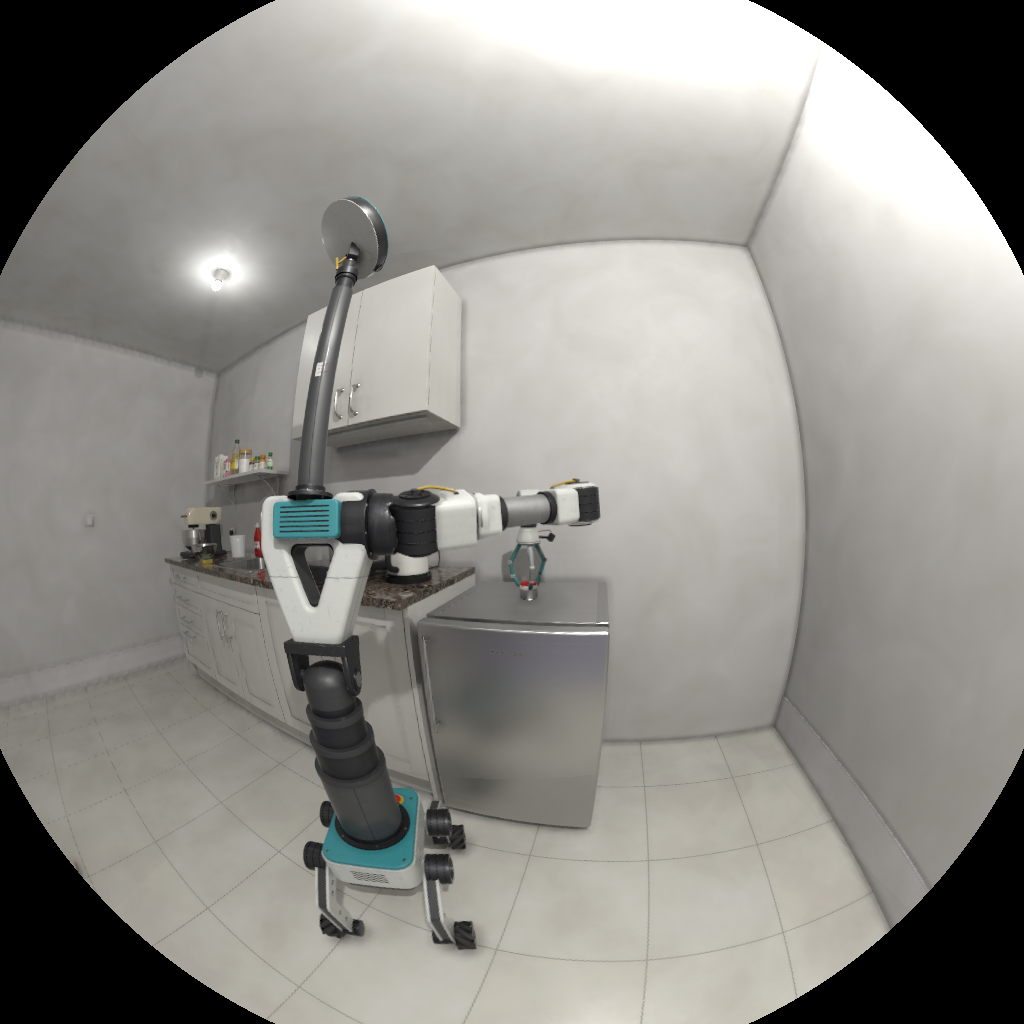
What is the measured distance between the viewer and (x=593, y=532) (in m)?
1.391

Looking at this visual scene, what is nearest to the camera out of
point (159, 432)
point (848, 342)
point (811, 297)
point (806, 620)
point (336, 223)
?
point (336, 223)

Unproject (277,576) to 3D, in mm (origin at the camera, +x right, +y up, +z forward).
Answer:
(-436, -120, 521)

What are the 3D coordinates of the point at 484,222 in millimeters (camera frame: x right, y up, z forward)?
(-132, 1392, 1215)

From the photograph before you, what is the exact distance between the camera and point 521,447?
57.66 inches

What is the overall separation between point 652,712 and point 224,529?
3238 mm

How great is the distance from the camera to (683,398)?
4.198 feet

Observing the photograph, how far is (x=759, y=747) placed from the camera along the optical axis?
3.379 feet

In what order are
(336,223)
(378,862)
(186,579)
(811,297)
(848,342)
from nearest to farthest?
(378,862)
(336,223)
(848,342)
(811,297)
(186,579)

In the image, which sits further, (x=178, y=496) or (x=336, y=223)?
(x=178, y=496)

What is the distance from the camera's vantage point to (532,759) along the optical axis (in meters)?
0.851

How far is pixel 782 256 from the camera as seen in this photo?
0.864m

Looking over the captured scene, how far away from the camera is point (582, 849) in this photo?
731 millimetres

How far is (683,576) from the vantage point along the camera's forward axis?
129.4 centimetres

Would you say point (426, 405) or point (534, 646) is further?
point (426, 405)

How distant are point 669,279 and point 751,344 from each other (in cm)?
50.4

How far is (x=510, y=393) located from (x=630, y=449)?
586 mm

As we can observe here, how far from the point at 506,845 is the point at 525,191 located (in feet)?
8.424

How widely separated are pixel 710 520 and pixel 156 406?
3.883 metres

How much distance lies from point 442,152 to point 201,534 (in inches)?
101.98

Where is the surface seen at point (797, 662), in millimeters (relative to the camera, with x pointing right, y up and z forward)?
(1332, -702, 1079)

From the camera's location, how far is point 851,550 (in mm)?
792

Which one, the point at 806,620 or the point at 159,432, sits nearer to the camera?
the point at 806,620
